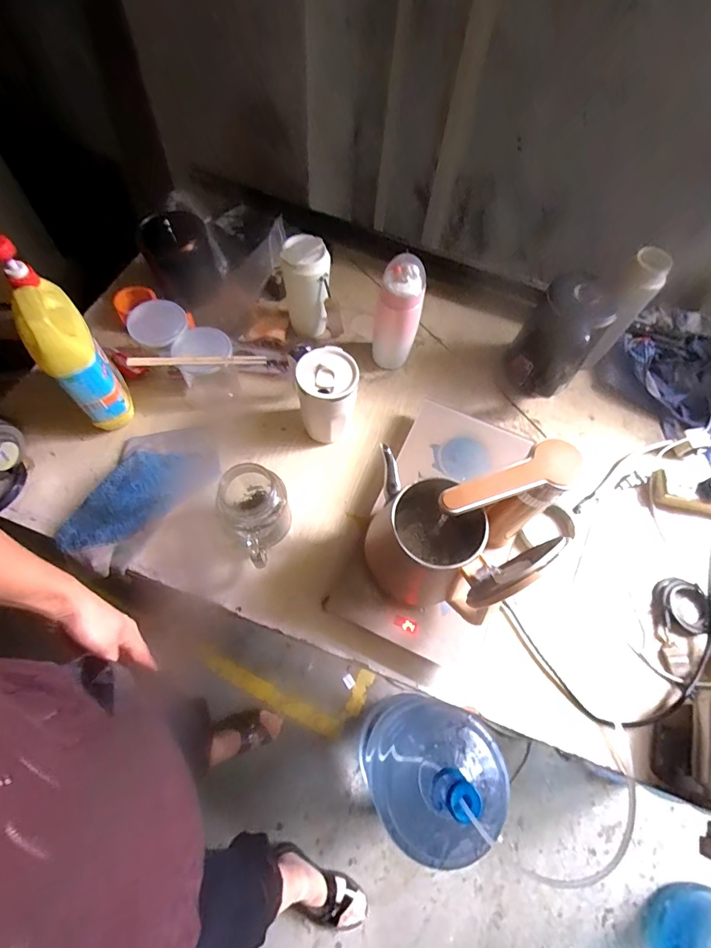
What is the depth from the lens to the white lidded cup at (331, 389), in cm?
63.8
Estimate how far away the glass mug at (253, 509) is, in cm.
56.3
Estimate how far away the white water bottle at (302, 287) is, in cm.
72.8
